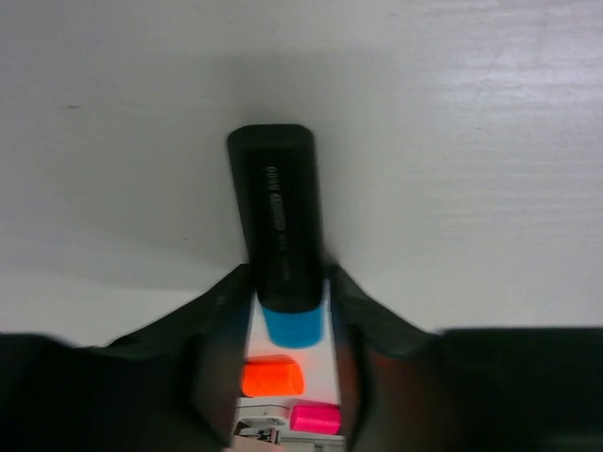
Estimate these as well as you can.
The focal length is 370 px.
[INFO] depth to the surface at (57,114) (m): 0.11
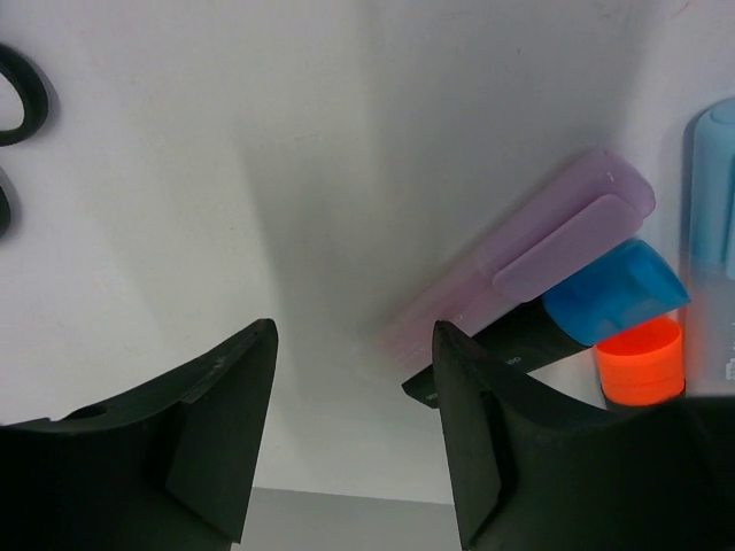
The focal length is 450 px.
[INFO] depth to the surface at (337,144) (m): 0.12
